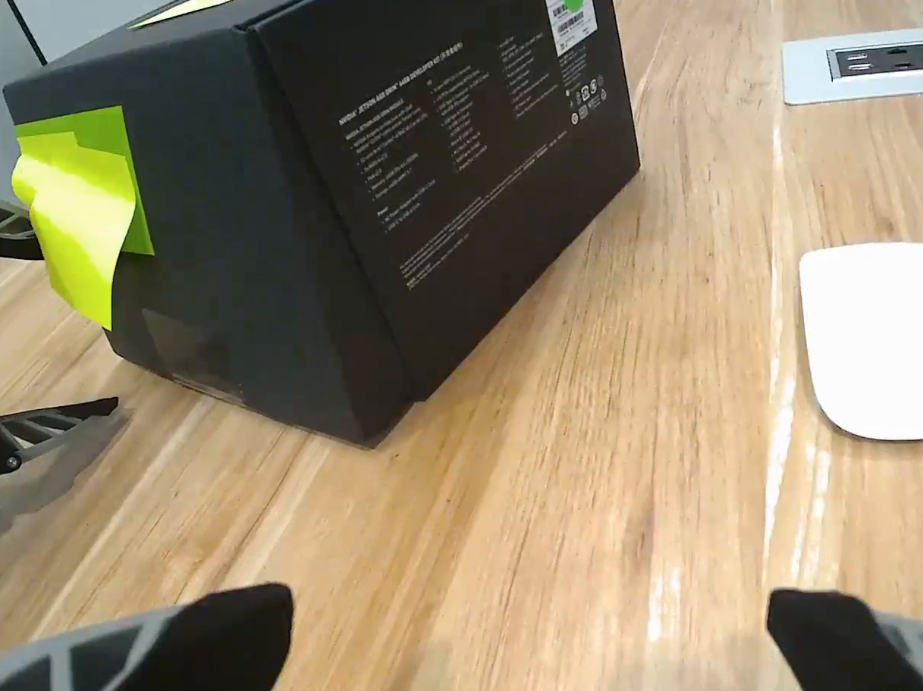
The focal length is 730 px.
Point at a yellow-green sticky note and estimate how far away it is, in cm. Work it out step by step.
Location: (73, 179)
Edge pixels: (60, 116), (107, 329)
Size in the image = √((107 - 60)² + (329 - 116)²) = 218 px
Physical size ≈ 9.5 cm
Distance = focal length · physical size / size in the image = 730 · 9.5 / 218 = 31.8 cm
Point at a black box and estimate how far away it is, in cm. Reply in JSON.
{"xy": [370, 142], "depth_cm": 25.6}
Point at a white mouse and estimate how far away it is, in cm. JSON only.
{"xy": [896, 351], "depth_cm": 24.8}
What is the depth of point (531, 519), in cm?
24.6
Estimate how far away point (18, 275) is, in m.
0.601
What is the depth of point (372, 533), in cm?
26.0
